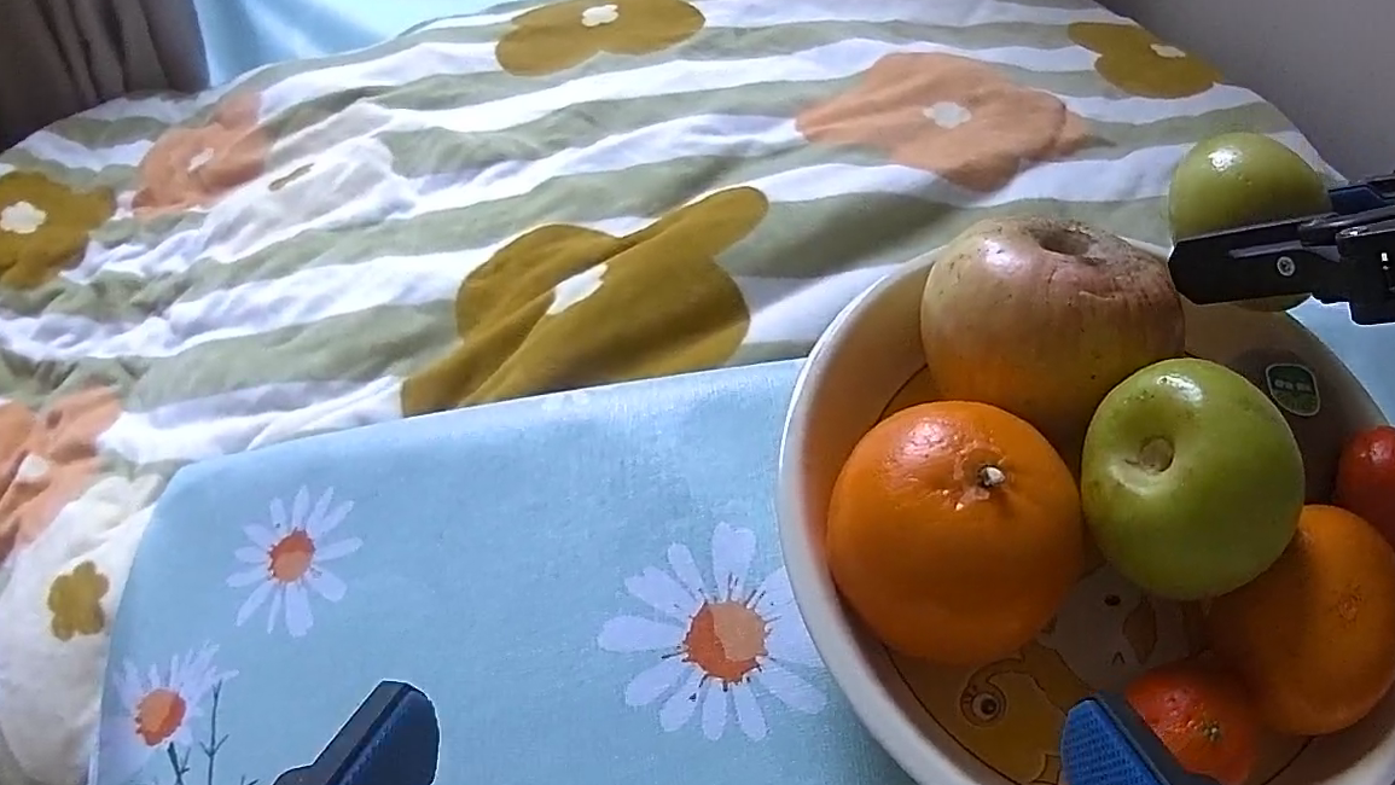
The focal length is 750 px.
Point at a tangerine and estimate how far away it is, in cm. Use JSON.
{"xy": [955, 511], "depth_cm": 14.6}
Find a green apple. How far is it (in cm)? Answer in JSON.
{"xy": [1191, 463], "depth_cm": 13.0}
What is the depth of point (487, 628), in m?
0.20
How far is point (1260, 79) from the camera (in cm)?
79.6
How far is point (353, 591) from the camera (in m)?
0.20
